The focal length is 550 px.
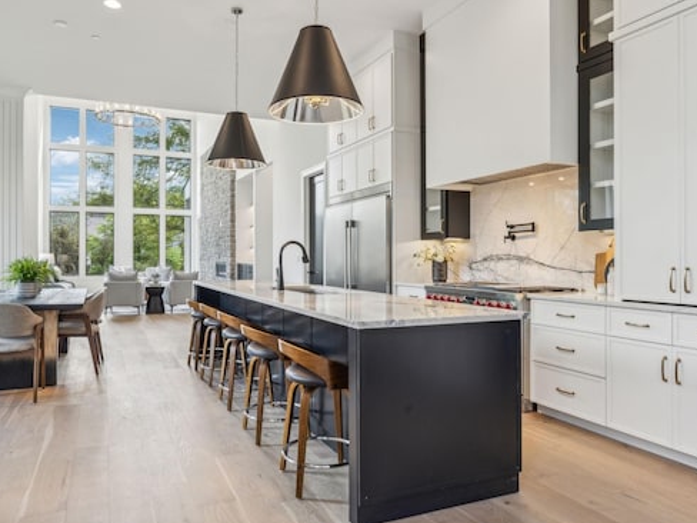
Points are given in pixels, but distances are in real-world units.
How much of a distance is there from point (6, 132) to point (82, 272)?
22.1ft

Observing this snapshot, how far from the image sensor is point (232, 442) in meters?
3.17

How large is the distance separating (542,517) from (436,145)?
10.5 feet

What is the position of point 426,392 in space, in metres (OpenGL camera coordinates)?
(0.33, -0.55, -2.36)

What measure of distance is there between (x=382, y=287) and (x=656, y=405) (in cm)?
259

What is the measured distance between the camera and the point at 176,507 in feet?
7.65

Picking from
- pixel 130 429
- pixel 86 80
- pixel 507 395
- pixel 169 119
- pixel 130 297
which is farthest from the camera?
pixel 169 119

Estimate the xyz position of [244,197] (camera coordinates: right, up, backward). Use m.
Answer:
(-2.20, 1.34, -11.47)

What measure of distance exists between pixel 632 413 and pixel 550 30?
7.85ft

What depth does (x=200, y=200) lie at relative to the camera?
1383 centimetres

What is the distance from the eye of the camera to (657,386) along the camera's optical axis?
117 inches

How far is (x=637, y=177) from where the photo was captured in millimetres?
3139

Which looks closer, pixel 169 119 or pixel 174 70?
pixel 174 70

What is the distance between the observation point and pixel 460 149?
14.6 ft

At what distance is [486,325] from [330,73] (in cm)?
151

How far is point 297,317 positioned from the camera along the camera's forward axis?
10.9 ft

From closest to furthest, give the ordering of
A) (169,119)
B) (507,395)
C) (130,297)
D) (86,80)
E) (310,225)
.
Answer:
(507,395), (86,80), (310,225), (130,297), (169,119)

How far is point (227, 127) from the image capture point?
15.1 ft

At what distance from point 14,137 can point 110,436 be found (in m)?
5.64

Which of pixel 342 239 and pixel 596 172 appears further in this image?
pixel 342 239

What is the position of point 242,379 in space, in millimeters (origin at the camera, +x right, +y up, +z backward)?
(-939, -1036, -4792)

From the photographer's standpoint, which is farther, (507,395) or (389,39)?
(389,39)

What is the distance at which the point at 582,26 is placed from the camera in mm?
3668
